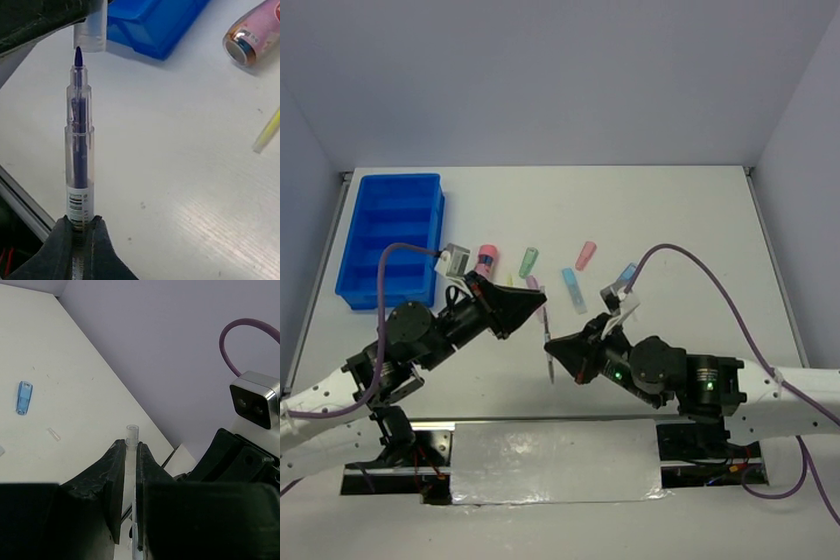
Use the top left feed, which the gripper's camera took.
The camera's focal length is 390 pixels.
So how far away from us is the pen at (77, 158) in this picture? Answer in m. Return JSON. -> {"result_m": 0.131}
